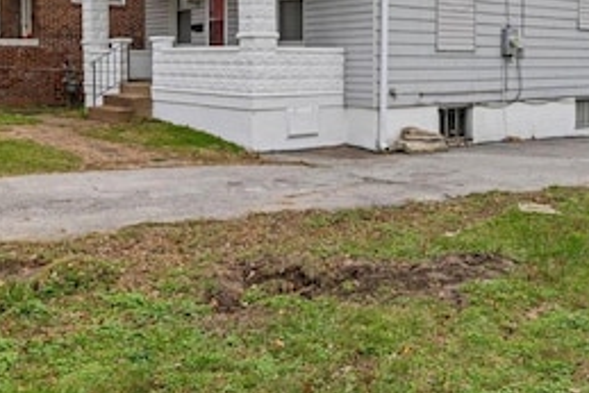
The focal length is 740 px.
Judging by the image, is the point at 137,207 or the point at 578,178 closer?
the point at 137,207

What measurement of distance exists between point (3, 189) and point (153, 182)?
4.73 ft

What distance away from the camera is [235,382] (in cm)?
343

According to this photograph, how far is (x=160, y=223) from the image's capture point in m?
6.47

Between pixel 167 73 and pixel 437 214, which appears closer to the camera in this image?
pixel 437 214

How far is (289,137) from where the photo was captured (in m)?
11.8

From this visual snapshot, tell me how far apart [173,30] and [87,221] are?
36.2ft

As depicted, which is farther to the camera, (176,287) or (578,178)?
(578,178)

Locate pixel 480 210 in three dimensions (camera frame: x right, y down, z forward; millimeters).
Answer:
(1793, 127, 6894)

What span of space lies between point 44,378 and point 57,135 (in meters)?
9.35

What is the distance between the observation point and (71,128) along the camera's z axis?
1339cm

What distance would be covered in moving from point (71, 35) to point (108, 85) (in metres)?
4.80

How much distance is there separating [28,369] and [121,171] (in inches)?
231

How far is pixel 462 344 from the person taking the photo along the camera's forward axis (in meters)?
3.76

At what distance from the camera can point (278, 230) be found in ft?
20.2

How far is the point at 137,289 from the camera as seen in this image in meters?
4.71

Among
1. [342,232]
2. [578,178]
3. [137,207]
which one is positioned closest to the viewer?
[342,232]

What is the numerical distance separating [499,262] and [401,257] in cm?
70

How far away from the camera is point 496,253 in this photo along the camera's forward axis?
17.6 feet

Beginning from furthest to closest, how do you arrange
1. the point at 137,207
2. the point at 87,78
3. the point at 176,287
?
the point at 87,78
the point at 137,207
the point at 176,287

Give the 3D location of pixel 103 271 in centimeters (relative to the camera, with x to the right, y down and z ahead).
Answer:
(-116, 45, 502)

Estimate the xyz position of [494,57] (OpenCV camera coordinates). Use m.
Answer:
(3.75, -2.60, 13.23)

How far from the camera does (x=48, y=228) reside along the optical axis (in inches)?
250
